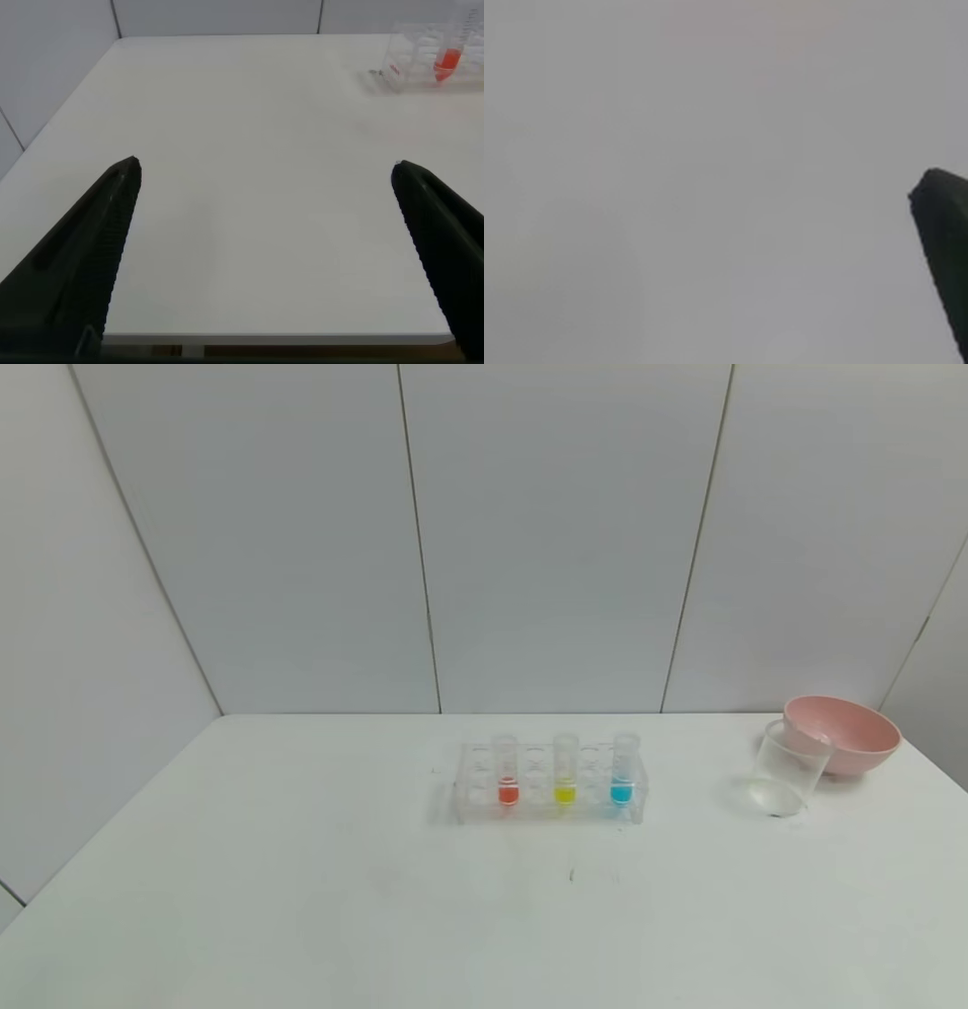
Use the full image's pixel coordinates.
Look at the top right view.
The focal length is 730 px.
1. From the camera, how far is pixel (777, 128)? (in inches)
About 14.6 inches.
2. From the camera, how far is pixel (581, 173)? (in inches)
About 12.7 inches.
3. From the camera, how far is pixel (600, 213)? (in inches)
About 12.0 inches.
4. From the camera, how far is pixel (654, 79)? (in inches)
About 15.2 inches.
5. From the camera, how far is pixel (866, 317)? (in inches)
About 11.5 inches.
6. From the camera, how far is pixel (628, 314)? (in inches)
About 10.6 inches.
